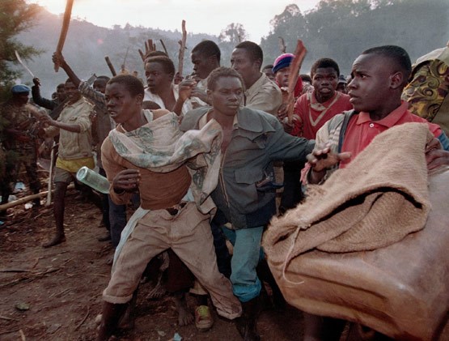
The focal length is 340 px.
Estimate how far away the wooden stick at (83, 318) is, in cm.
306.8
